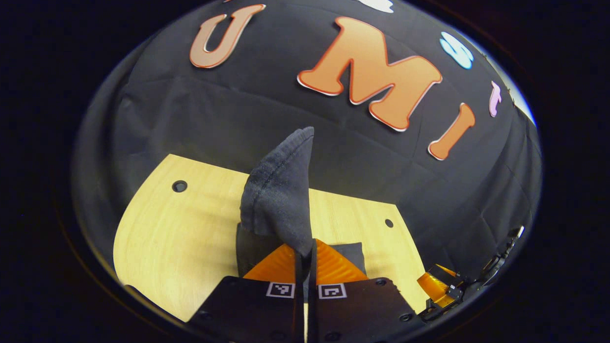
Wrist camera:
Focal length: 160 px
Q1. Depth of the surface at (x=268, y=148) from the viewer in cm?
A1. 48.6

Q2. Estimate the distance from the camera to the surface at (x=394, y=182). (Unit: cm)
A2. 56.3

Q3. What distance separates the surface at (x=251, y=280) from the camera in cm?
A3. 6.3

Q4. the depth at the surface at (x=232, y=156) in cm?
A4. 50.6

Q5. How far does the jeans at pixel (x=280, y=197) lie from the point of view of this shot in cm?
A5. 12.1

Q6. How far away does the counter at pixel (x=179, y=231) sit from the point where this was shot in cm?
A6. 28.2

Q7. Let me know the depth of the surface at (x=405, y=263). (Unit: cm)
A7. 39.4

